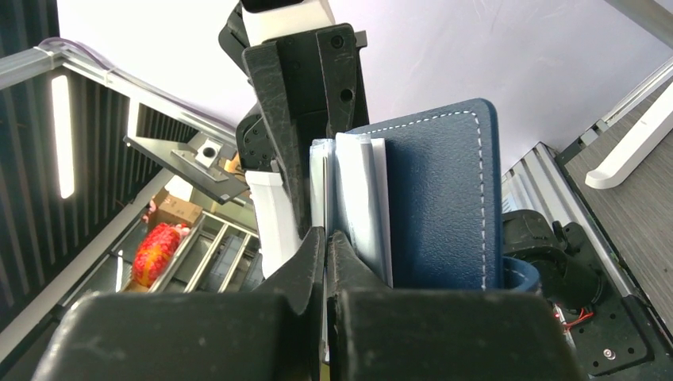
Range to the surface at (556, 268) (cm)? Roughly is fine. It's roughly 38cm from the lens.
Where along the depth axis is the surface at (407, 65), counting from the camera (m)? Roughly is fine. 0.60m from the camera.
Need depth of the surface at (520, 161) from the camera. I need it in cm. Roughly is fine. About 67cm from the camera.
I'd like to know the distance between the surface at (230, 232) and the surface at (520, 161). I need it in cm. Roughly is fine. About 398cm.
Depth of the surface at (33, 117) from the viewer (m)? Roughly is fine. 2.34m or so.
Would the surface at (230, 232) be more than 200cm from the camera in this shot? yes
